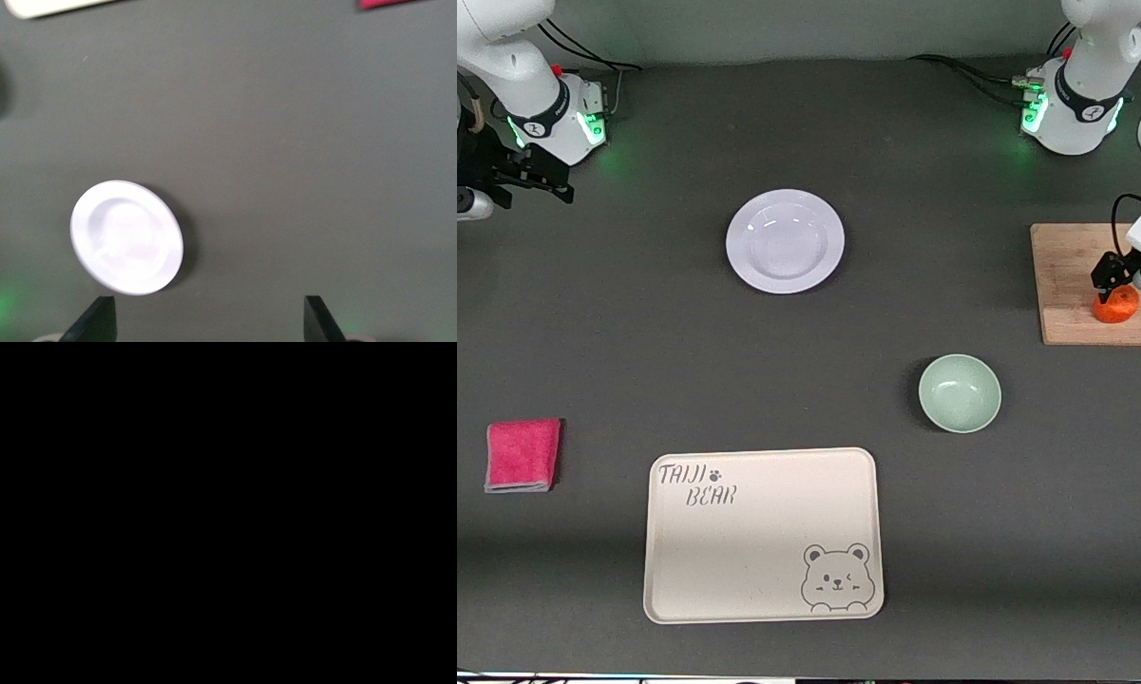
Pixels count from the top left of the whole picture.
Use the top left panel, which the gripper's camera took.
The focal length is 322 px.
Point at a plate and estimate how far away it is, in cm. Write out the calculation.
Position in the image: (126, 235)
Opposite edges: (83, 194), (170, 281)
Span in the image = sqrt((170 - 83)^2 + (281 - 194)^2) = 123 px
Actual span: about 22.0 cm
Distance from the camera = focal length * actual span / span in the image = 322 * 22.0 / 123 = 57.6 cm
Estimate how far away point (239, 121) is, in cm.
50.2
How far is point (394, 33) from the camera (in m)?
0.423
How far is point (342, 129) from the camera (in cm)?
47.2
